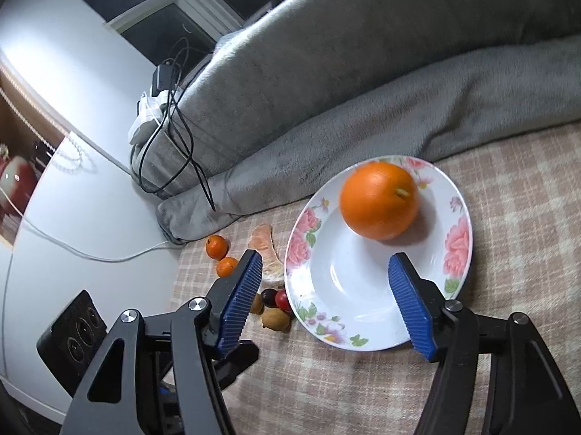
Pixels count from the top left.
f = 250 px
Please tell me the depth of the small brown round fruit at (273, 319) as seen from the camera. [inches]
9.0 inches.
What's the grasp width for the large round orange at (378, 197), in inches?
2.4 inches.
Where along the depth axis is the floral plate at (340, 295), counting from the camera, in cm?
21.6 centimetres.
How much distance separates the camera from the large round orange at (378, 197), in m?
0.177 metres.
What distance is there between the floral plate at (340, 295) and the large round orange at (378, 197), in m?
0.102 metres.
